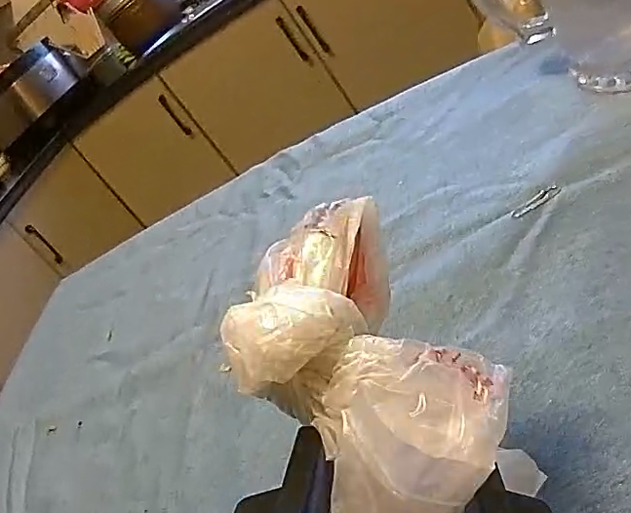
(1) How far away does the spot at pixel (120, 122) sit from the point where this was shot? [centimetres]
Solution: Looks like 152.3 centimetres.
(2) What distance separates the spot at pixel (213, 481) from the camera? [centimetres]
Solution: The camera is 26.9 centimetres from the spot at pixel (213, 481).
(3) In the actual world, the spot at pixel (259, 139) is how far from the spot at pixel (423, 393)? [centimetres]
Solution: roughly 146.3 centimetres
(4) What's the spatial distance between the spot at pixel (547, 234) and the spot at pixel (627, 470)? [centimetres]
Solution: Best guess: 12.7 centimetres.
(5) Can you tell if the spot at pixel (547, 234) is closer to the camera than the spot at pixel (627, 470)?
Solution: No.
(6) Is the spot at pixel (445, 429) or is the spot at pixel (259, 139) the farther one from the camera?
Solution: The spot at pixel (259, 139) is farther.
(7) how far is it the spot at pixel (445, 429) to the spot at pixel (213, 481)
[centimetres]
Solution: The distance is about 20.1 centimetres.
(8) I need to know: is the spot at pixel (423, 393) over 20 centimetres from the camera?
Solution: No.
